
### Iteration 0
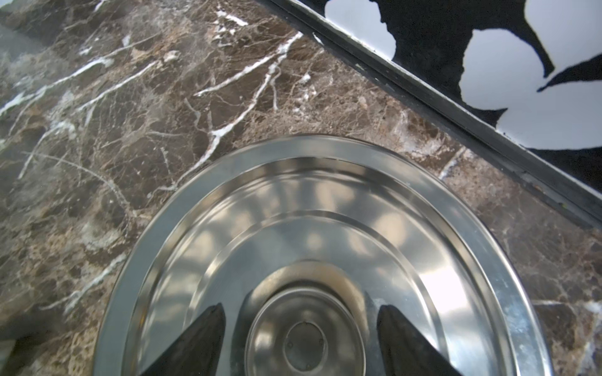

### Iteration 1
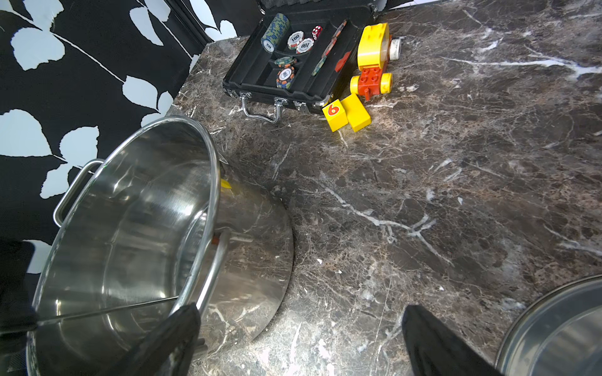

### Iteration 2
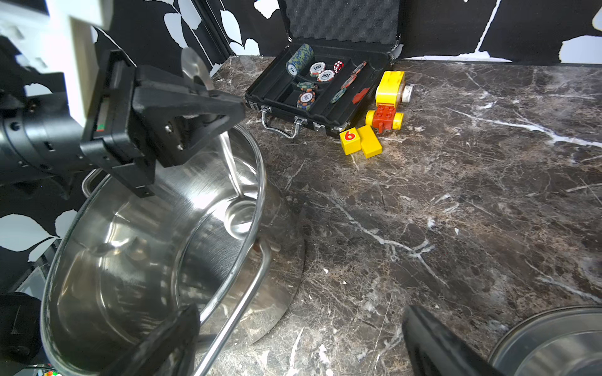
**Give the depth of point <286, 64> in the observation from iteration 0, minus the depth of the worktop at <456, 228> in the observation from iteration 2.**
-3.2 inches.

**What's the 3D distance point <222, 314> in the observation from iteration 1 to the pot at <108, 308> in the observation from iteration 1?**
8.3 inches.

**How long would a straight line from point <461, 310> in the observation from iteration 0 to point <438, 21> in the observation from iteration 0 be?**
9.5 inches.

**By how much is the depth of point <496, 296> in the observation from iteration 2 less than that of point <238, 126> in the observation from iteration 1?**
8.7 inches.

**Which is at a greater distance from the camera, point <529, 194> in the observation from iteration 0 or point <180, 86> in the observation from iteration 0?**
Point <180, 86> in the observation from iteration 0.

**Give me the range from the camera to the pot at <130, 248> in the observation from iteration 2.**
12.0 inches.

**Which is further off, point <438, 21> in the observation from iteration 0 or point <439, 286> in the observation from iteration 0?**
Point <438, 21> in the observation from iteration 0.

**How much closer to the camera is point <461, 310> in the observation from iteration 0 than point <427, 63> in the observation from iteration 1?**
8.0 inches.

